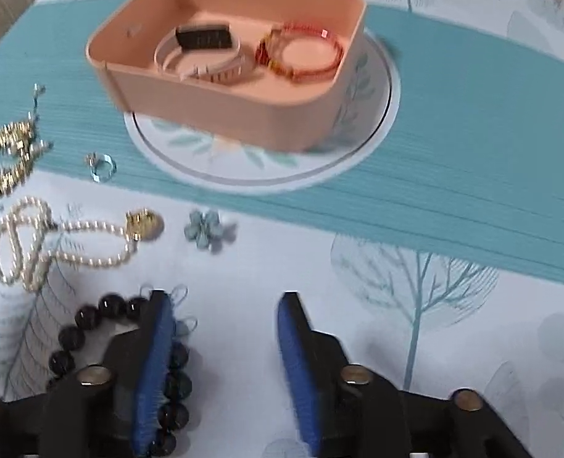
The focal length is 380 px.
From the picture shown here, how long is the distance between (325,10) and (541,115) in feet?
0.636

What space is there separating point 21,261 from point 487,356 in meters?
0.287

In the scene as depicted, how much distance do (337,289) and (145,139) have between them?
0.159 metres

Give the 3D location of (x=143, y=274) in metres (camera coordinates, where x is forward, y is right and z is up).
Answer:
(0.200, -0.077, -0.026)

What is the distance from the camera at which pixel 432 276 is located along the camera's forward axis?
19.6cm

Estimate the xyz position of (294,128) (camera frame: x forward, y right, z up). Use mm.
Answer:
(208, 8, 56)

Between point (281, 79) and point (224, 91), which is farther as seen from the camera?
point (281, 79)

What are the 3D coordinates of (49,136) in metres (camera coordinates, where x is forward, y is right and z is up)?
(0.247, -0.179, 0.072)

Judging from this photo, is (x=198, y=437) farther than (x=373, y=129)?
No

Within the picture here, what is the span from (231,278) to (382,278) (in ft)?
0.265

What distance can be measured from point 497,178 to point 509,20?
0.218 metres

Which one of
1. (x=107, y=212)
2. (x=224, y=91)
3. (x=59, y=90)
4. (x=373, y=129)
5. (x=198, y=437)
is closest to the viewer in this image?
(x=198, y=437)

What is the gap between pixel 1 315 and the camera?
0.188 m

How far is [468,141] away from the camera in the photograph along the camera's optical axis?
9.17 inches

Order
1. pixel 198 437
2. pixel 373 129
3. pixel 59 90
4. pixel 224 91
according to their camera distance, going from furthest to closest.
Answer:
pixel 59 90 → pixel 373 129 → pixel 224 91 → pixel 198 437

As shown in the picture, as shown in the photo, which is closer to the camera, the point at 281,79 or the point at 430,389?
the point at 430,389

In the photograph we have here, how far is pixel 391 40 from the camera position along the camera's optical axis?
277 mm

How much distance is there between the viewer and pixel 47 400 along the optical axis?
6.1cm

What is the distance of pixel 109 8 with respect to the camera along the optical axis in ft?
1.046

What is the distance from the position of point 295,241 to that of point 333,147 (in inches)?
2.66

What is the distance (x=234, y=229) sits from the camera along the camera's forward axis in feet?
0.690

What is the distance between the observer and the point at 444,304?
190 millimetres

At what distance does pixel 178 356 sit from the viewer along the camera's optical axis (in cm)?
17.4
